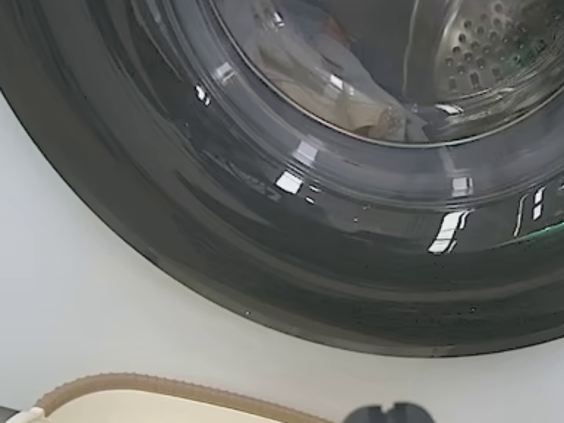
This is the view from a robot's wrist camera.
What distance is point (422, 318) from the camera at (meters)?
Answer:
Approximately 0.436 m.
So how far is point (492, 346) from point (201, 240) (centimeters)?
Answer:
Just about 19.4 cm.
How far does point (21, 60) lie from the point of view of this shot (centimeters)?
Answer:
The depth is 40.6 cm.
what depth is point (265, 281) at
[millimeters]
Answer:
It's roughly 447 mm from the lens.
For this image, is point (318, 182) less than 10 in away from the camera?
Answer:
no
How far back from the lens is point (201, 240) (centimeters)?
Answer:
The camera is 44.4 cm from point (201, 240).
